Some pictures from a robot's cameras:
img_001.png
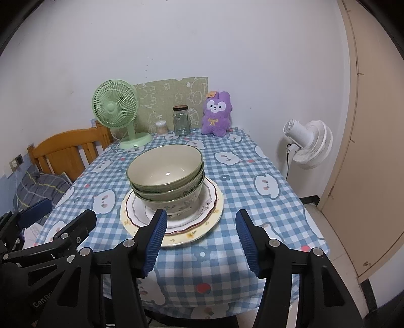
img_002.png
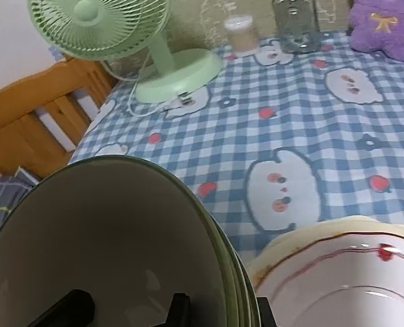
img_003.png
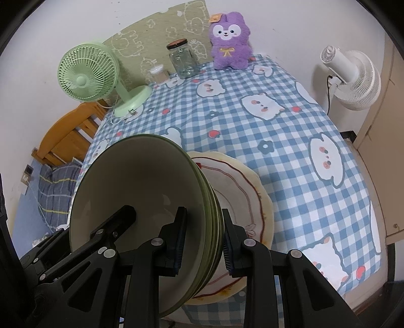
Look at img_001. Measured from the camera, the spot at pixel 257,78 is 25.9 inches away.
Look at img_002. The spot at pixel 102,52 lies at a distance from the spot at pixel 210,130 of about 8.3 inches.
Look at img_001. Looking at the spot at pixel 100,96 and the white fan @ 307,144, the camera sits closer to the spot at pixel 100,96.
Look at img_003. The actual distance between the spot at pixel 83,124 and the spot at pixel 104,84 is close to 17.8 inches.
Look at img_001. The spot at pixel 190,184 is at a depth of 8.5 inches.
